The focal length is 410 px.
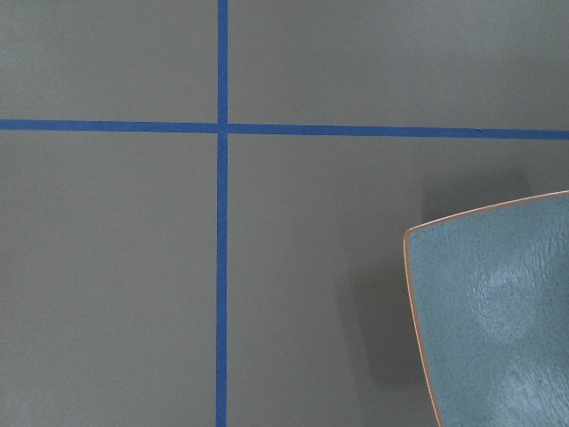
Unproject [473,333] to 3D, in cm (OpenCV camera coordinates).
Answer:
(16.9, 10.6, 36.9)

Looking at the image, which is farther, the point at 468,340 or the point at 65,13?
the point at 65,13

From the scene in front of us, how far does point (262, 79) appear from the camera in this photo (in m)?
0.42

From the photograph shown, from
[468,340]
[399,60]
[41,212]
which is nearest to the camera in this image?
[468,340]

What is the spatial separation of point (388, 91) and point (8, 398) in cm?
47.4

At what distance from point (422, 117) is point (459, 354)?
235 millimetres

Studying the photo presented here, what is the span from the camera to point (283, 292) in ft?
1.34

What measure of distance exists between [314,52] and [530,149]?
25.2 centimetres

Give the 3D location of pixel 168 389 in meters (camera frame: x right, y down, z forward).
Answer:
(-0.110, 0.165, 0.392)

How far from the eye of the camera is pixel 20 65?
0.40 metres

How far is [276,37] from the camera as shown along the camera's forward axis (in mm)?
423

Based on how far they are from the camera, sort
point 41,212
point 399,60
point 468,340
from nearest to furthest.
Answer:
point 468,340 → point 41,212 → point 399,60

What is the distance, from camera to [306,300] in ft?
1.34

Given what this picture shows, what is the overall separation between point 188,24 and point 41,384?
37.5 centimetres

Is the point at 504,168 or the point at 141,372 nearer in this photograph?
the point at 141,372

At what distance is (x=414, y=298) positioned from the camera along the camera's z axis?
35.8 centimetres

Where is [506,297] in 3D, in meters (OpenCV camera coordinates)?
(0.203, 0.075, 0.377)

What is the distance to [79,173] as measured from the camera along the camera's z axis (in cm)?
39.7

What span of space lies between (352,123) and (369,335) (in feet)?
0.71

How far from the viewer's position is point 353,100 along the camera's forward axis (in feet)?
1.40

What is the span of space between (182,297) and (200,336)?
0.04m

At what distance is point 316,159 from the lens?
419mm

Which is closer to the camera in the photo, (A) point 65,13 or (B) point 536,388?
(B) point 536,388
